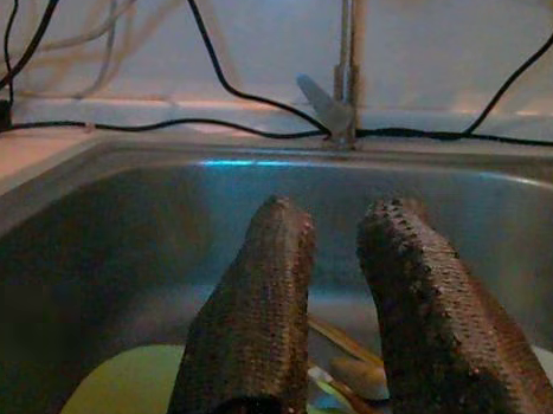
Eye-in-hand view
### How far is the surface at (83, 43) located from the surface at (15, 154) in mm?
~156 mm

### the camera and the surface at (267, 15) more than 300 mm apart? (Y/N)
Y

### Range to the surface at (523, 183) in mm?
~439 mm

### What depth would a depth sensor at the camera report for the surface at (30, 207) in mm?
~368 mm

### Of the surface at (420, 305) and the surface at (83, 43), which lies nearer to the camera?
the surface at (420, 305)

